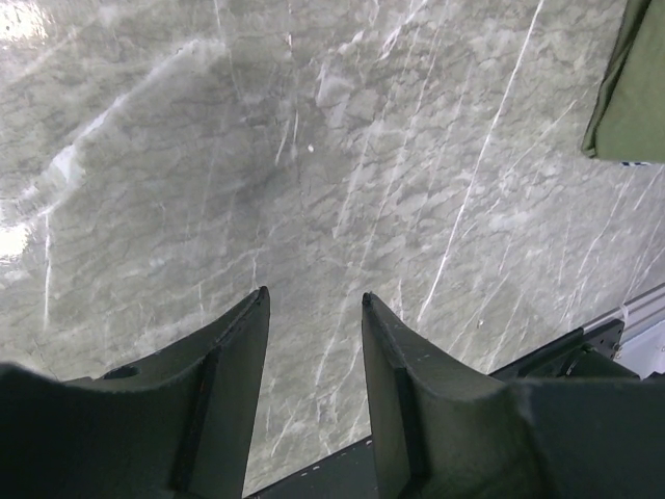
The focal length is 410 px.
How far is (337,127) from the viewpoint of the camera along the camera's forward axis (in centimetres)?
23.7

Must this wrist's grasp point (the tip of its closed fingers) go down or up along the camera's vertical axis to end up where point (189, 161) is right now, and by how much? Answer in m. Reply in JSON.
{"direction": "up", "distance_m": 0.063}

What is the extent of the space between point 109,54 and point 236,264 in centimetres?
11.9

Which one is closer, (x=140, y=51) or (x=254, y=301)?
(x=254, y=301)

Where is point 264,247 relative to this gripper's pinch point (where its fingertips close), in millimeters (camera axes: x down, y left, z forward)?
(-20, 34, 92)

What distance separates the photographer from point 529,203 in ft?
1.16

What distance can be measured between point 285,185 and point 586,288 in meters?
0.40

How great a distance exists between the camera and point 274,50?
205mm

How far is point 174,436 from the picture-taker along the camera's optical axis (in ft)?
0.21

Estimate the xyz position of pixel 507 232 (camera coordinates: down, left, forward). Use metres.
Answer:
(-0.017, -0.154, 0.352)

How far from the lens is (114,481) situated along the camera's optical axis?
0.05 meters

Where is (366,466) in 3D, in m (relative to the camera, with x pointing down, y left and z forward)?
(0.194, -0.032, 0.366)

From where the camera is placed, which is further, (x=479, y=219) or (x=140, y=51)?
(x=479, y=219)

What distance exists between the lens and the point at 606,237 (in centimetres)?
44.3

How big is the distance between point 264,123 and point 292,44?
1.66 inches

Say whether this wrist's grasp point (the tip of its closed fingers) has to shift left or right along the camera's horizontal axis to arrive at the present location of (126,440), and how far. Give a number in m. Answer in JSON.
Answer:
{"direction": "left", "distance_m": 0.022}

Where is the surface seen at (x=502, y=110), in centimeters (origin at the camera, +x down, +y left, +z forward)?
(-10.4, -12.6, 29.8)

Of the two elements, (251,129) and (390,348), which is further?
(251,129)

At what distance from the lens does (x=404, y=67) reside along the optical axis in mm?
245

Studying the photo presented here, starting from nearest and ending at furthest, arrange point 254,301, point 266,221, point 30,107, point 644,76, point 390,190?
1. point 254,301
2. point 30,107
3. point 266,221
4. point 390,190
5. point 644,76

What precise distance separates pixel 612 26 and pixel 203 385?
409mm

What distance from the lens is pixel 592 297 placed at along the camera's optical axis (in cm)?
47.9

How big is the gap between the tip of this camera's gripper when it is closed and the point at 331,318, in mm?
141

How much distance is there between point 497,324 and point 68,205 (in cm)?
36.5

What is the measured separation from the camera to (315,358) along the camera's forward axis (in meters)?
0.29

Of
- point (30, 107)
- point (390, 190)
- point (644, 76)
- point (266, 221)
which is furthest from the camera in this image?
point (644, 76)

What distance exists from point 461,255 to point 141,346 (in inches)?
9.57
